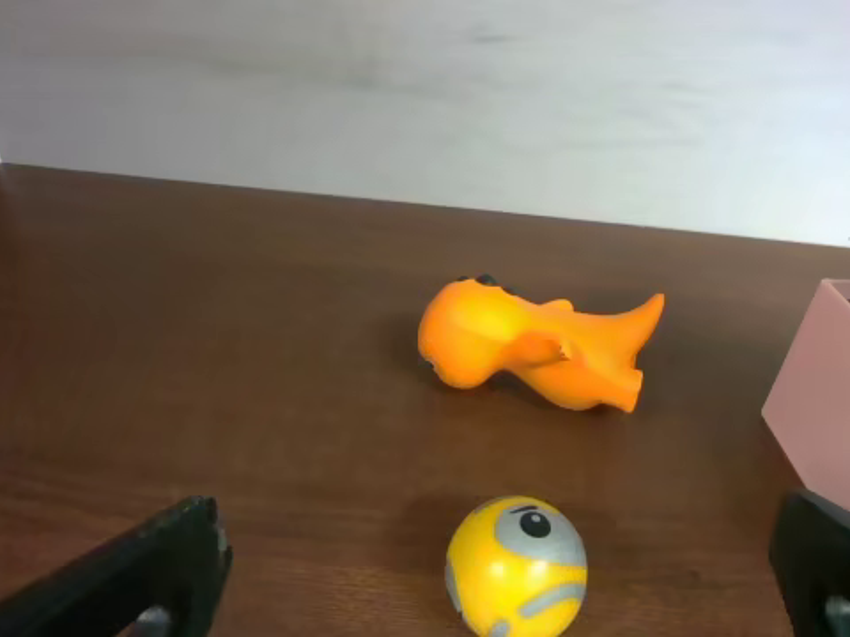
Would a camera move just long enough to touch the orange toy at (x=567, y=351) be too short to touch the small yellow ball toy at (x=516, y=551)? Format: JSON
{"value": "no"}

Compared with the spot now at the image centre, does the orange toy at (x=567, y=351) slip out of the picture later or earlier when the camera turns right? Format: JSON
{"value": "later"}

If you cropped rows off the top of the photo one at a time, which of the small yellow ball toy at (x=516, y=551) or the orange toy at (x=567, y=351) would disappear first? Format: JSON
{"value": "the orange toy"}

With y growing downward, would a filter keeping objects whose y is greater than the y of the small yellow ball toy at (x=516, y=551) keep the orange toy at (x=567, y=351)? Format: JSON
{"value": "no"}

